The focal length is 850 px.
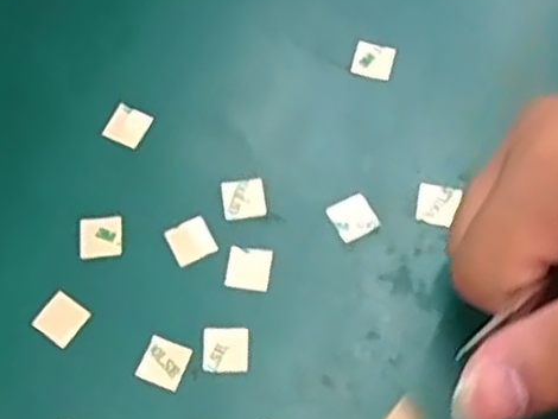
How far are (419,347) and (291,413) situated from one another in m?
0.050

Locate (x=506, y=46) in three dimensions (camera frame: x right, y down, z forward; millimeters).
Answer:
(92, -66, 343)

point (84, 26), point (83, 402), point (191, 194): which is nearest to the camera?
point (83, 402)

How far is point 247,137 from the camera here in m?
0.329

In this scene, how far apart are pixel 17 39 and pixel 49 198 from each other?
3.28 inches

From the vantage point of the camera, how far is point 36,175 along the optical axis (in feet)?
1.065

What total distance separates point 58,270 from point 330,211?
0.102 metres

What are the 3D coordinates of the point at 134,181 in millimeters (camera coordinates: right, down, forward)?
(-55, -11, 322)

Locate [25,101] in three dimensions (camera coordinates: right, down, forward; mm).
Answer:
(-102, -44, 340)

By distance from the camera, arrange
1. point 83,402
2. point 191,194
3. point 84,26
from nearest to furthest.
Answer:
1. point 83,402
2. point 191,194
3. point 84,26

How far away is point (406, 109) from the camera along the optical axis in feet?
1.087

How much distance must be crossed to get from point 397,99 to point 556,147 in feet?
0.353

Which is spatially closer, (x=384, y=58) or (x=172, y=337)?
(x=172, y=337)

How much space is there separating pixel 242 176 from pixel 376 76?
68 mm

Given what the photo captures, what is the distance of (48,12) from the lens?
0.371 metres

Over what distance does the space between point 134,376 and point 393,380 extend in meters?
0.089

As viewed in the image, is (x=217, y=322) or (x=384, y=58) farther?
(x=384, y=58)

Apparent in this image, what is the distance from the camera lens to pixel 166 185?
1.054 feet

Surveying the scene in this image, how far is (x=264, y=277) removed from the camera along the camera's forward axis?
30.5 cm

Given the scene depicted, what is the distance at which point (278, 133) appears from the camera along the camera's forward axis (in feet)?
1.077

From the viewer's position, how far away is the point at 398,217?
0.312m

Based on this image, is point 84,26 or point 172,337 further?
point 84,26

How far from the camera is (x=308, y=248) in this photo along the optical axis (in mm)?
310
